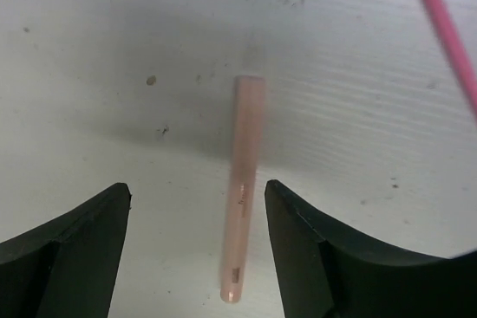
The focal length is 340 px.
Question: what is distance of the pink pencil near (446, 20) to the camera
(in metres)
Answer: 0.139 metres

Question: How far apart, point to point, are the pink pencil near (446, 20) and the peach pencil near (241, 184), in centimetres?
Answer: 11.6 centimetres

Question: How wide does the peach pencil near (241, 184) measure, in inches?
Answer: 0.5 inches

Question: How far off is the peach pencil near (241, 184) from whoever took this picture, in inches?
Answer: 7.1 inches

